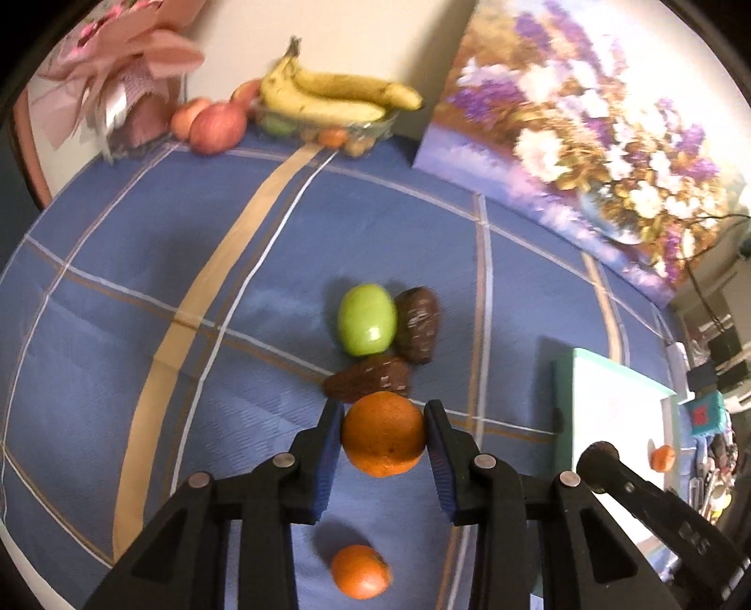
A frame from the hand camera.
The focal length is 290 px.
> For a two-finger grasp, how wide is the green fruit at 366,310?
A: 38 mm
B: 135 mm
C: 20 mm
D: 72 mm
A
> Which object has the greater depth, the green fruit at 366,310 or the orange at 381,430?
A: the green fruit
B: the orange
A
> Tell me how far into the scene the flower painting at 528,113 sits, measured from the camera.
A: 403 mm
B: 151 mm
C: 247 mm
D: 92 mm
C
